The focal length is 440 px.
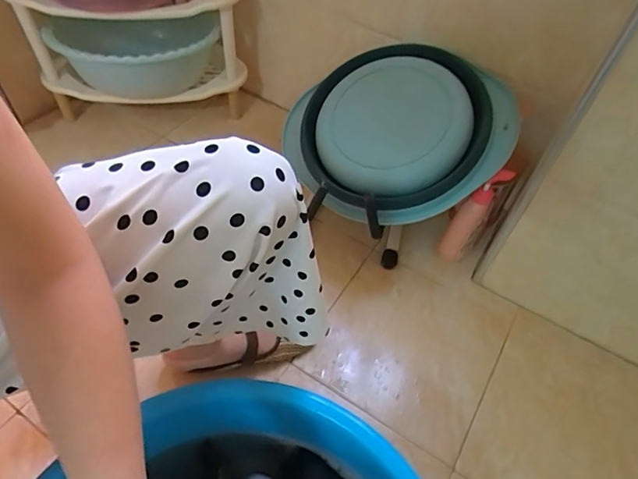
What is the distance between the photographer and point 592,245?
682 mm

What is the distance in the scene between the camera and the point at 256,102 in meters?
1.196

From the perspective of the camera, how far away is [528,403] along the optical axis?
2.379 ft

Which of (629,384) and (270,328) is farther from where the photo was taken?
(629,384)

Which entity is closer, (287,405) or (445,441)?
(287,405)

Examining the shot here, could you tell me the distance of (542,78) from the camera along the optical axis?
80.5 centimetres

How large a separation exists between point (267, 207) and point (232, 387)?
0.290 m

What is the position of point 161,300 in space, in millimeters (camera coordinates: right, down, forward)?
(-139, 54, 390)

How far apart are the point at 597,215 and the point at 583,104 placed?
0.162 meters

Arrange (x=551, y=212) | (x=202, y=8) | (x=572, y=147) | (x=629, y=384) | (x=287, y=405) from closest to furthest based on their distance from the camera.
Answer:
(x=287, y=405) < (x=572, y=147) < (x=551, y=212) < (x=629, y=384) < (x=202, y=8)

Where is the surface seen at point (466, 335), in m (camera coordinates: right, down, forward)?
(0.264, 0.172, 0.785)

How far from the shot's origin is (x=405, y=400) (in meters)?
0.719

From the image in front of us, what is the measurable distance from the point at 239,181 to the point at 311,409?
32.3 cm

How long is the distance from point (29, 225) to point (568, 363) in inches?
32.71

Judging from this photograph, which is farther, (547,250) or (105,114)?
(105,114)

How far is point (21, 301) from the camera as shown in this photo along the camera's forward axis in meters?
0.267

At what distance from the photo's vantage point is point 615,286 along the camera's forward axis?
2.317ft

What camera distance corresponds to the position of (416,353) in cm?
76.2

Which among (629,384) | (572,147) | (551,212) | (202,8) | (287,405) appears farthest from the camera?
(202,8)

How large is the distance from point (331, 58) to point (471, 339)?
69.9cm

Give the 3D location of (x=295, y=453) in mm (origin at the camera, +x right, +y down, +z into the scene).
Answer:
(-30, 281, 577)

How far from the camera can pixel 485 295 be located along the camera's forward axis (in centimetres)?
85.2

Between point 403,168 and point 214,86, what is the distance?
0.542 meters
